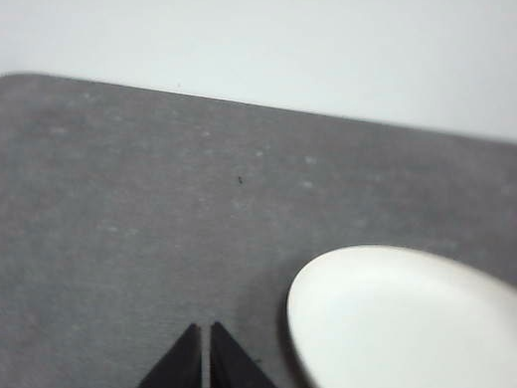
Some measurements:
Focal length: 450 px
[INFO] the white plate near column 405, row 332 ahead of fingertips along the tool axis: 0.164 m
[INFO] TCP lateral offset to the white plate near column 405, row 332: right: 0.136 m
